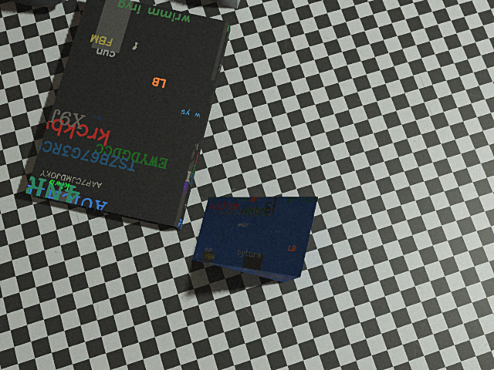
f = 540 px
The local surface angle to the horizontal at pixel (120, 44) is 0°.
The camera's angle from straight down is 12°.
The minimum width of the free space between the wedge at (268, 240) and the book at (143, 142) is 14 mm.
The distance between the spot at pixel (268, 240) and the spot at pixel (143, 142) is 133 mm.
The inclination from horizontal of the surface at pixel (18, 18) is 0°.
